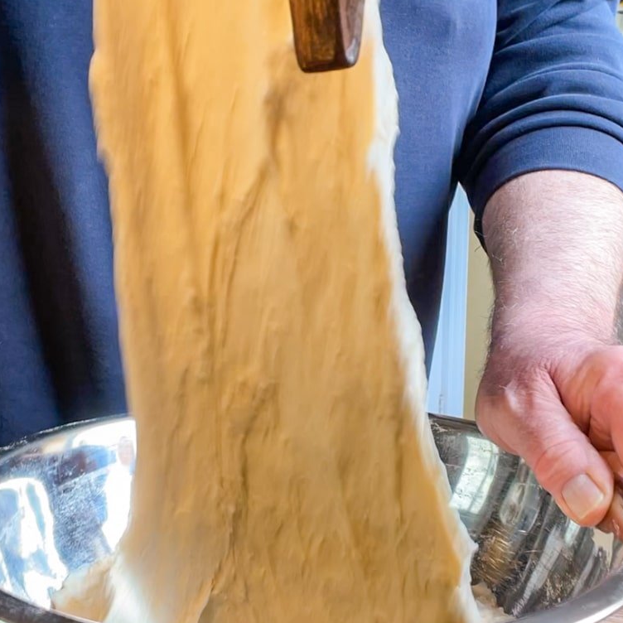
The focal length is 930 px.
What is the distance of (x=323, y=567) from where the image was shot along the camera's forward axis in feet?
1.53

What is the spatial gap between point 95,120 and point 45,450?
0.19 metres

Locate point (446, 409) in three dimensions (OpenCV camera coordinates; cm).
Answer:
(31, 22, 211)

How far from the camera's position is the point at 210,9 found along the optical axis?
425 mm

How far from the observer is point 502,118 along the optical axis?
765mm

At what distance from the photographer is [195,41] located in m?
0.43

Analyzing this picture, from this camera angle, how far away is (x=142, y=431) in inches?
19.6

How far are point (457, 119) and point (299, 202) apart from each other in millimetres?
376

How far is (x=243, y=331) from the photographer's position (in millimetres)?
450

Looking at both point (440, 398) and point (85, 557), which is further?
point (440, 398)

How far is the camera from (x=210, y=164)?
0.44 metres

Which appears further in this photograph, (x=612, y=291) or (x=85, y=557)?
(x=612, y=291)

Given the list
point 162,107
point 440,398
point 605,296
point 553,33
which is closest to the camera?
point 162,107

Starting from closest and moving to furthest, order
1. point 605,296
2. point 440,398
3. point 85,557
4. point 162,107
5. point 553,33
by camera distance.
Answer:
1. point 162,107
2. point 85,557
3. point 605,296
4. point 553,33
5. point 440,398

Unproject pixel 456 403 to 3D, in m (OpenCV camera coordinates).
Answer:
(0.34, 0.21, 2.14)

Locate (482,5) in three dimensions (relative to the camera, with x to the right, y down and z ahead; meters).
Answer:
(0.14, -0.24, 0.75)

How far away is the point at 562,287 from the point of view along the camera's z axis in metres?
0.62

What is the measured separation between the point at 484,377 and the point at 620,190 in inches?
9.8

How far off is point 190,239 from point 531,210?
13.2 inches

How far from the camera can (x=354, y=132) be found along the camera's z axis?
41 cm

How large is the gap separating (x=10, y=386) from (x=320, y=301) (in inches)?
11.5

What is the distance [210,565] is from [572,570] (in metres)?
0.19
